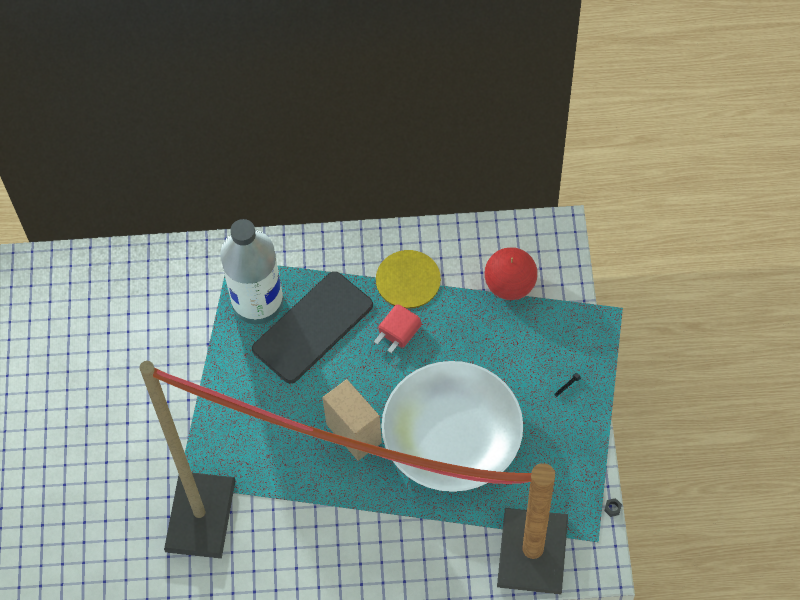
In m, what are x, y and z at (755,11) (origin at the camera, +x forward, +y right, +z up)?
(3.300, 0.684, 0.555)

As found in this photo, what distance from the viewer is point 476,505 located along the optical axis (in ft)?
7.02

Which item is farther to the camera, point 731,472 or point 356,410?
point 731,472

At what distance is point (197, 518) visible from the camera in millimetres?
2125

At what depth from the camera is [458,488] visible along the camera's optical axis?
6.945ft

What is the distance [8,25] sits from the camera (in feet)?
7.41

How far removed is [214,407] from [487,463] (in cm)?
35.9

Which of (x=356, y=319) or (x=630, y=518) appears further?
(x=630, y=518)

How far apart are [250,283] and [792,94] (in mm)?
1444

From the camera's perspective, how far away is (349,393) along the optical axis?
6.948 feet

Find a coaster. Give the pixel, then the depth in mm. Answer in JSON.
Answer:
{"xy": [408, 279], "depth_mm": 2284}

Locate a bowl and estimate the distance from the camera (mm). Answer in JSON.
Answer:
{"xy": [453, 422], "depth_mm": 2188}

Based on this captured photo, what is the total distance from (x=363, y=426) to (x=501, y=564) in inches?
9.34

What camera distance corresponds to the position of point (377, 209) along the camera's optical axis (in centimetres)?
274.4

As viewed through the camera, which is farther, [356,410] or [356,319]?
[356,319]

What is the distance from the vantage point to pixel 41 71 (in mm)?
2355

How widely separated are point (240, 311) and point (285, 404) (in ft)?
0.45

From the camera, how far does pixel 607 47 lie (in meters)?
3.27

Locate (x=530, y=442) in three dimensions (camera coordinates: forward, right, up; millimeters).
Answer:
(2177, 166, -181)
